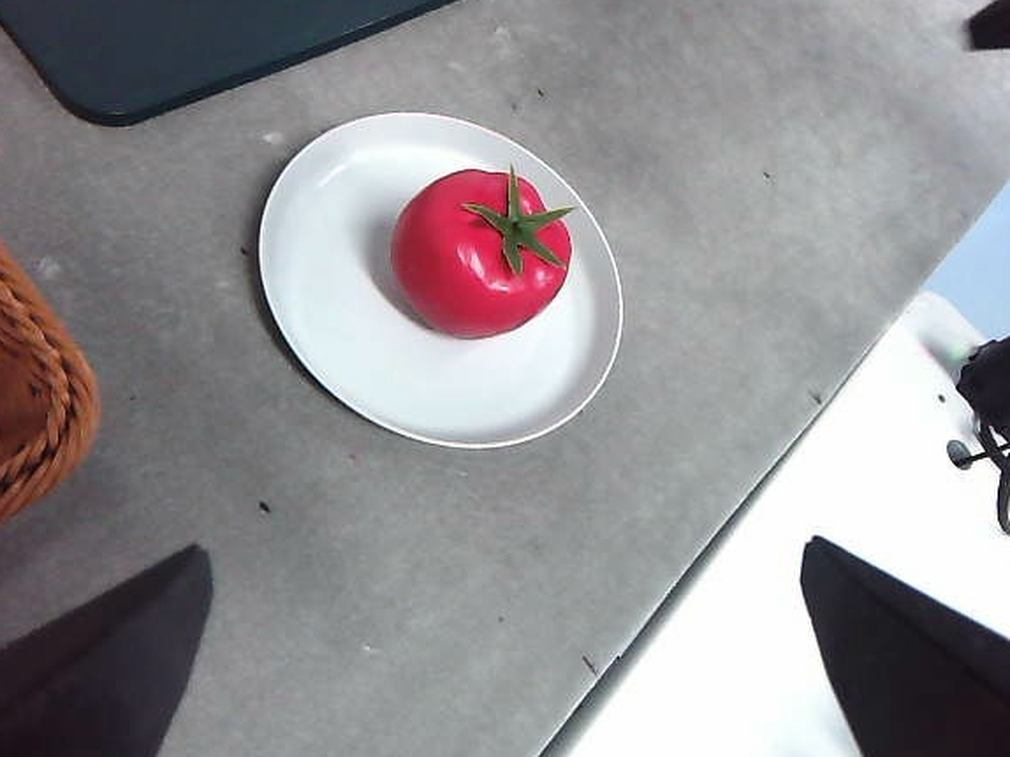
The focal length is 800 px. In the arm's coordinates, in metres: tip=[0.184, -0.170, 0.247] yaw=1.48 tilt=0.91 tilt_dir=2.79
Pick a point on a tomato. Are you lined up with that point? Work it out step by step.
Tomato: pixel (479, 247)
Going straight down, the gripper lands at: (328, 722)
Error right in the image ≈ 0.037 m
Error up in the image ≈ 0.190 m
Image right, in the arm's axes = (cos(yaw), sin(yaw)) = (cos(1.48), sin(1.48)) = (0.091, 0.996)
Image up, in the arm's axes = (-sin(yaw), cos(yaw)) = (-0.996, 0.091)
Move = error right · image right + error up · image up = 0.037 · (0.091, 0.996) + 0.190 · (-0.996, 0.091) = (-0.186, 0.054) m
Target = tip + move = (0.184, -0.170) + (-0.186, 0.054) = (-0.002, -0.116) m
Distance to move = √((-0.186)² + 0.054²) = 0.194 m
Lined up (within 0.02 m)? 0.194 ≥ 0.02, so no
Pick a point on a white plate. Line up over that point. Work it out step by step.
White plate: pixel (435, 388)
Going straight down, the gripper lands at: (328, 722)
Error right in the image ≈ 0.033 m
Error up in the image ≈ 0.147 m
Image right, in the arm's axes = (cos(yaw), sin(yaw)) = (cos(1.48), sin(1.48)) = (0.091, 0.996)
Image up, in the arm's axes = (-sin(yaw), cos(yaw)) = (-0.996, 0.091)
Move = error right · image right + error up · image up = 0.033 · (0.091, 0.996) + 0.147 · (-0.996, 0.091) = (-0.143, 0.046) m
Target = tip + move = (0.184, -0.170) + (-0.143, 0.046) = (0.041, -0.124) m
Distance to move = √((-0.143)² + 0.046²) = 0.150 m
Lined up before the move (within 0.02 m)? 0.150 ≥ 0.02, so no
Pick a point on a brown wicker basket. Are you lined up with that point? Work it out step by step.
Brown wicker basket: pixel (16, 405)
Going straight down, the gripper lands at: (328, 722)
Error right in the image ≈ -0.124 m
Error up in the image ≈ 0.092 m
Image right, in the arm's axes = (cos(yaw), sin(yaw)) = (cos(1.48), sin(1.48)) = (0.091, 0.996)
Image up, in the arm's axes = (-sin(yaw), cos(yaw)) = (-0.996, 0.091)
Move = error right · image right + error up · image up = -0.124 · (0.091, 0.996) + 0.092 · (-0.996, 0.091) = (-0.103, -0.115) m
Target = tip + move = (0.184, -0.170) + (-0.103, -0.115) = (0.081, -0.285) m
Distance to move = √((-0.103)² + (-0.115)²) = 0.154 m
Lined up (within 0.02 m)? 0.154 ≥ 0.02, so no
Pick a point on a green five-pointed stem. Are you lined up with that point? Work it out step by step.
Green five-pointed stem: pixel (518, 227)
Going straight down, the gripper lands at: (328, 722)
Error right in the image ≈ 0.054 m
Error up in the image ≈ 0.202 m
Image right, in the arm's axes = (cos(yaw), sin(yaw)) = (cos(1.48), sin(1.48)) = (0.091, 0.996)
Image up, in the arm's axes = (-sin(yaw), cos(yaw)) = (-0.996, 0.091)
Move = error right · image right + error up · image up = 0.054 · (0.091, 0.996) + 0.202 · (-0.996, 0.091) = (-0.196, 0.072) m
Target = tip + move = (0.184, -0.170) + (-0.196, 0.072) = (-0.012, -0.098) m
Distance to move = √((-0.196)² + 0.072²) = 0.209 m
Lined up (within 0.02 m)? 0.209 ≥ 0.02, so no
